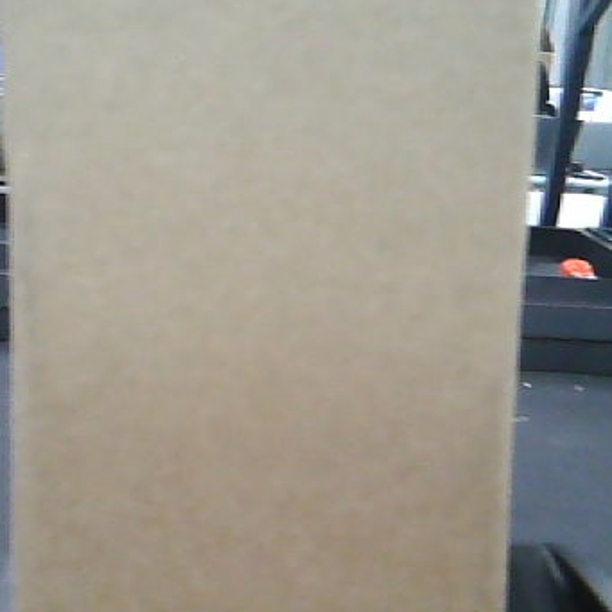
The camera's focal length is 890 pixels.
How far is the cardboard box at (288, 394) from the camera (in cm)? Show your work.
Real size ≈ 5.2 cm
Endpoints: (11, 394), (515, 394)
Size in pixels = 515 − 11 = 504 px
Distance = focal length × real size / size in pixels = 890 × 5.2 / 504 = 9.2 cm
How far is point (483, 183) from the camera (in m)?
0.09
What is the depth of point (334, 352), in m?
0.09
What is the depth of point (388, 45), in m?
0.09
